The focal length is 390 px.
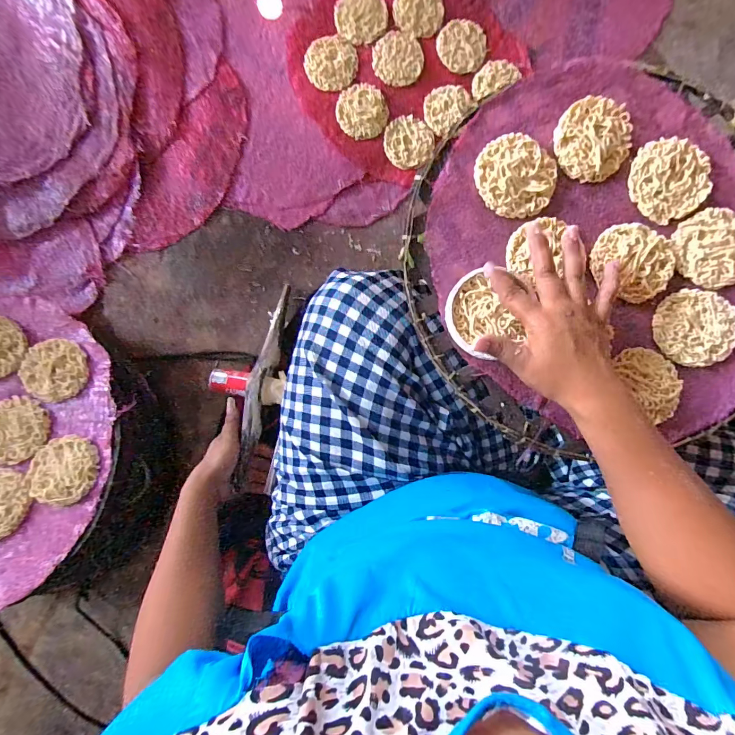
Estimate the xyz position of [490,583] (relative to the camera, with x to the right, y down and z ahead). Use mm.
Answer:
(84, 148, 249)

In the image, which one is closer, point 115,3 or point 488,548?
point 488,548

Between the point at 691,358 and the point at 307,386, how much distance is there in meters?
0.381

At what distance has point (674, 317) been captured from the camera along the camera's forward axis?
365mm

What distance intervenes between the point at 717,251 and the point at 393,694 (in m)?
0.466

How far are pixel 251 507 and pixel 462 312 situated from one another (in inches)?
15.00

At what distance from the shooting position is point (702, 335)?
1.175ft

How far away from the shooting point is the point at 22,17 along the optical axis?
61.1 centimetres

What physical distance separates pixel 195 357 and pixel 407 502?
397 mm

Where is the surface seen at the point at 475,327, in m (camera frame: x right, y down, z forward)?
(0.103, -0.035, 0.367)

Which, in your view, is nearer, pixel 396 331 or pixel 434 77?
pixel 396 331

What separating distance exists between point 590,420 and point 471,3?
0.676m

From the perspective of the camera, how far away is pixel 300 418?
416mm

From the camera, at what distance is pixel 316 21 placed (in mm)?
624

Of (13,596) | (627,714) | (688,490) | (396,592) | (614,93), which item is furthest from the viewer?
(13,596)

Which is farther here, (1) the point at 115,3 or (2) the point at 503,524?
(1) the point at 115,3

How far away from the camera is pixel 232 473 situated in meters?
0.502

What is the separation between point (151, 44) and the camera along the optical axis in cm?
60.4

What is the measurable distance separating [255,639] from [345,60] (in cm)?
72.2

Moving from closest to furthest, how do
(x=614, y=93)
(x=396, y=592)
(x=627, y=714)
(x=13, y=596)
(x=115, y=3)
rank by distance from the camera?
(x=627, y=714) < (x=396, y=592) < (x=614, y=93) < (x=13, y=596) < (x=115, y=3)

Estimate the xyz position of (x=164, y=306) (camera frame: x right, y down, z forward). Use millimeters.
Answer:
(-296, -85, 604)

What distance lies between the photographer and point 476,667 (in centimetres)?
19.7

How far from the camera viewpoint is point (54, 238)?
62.3 centimetres
